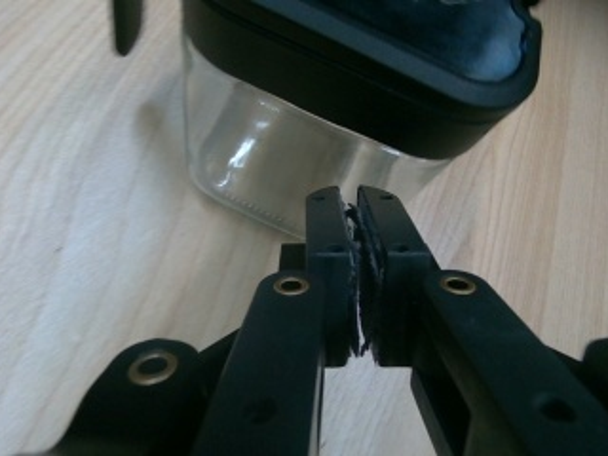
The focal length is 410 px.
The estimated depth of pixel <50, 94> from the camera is 15.1 centimeters.
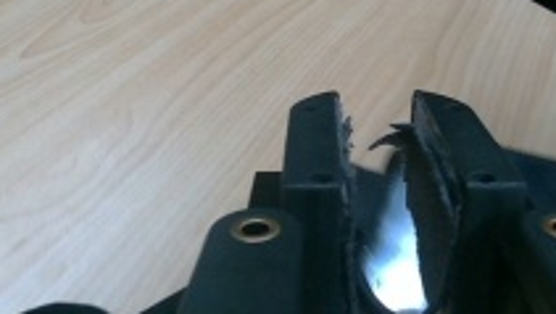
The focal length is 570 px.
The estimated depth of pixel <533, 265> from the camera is 6.8 centimeters.
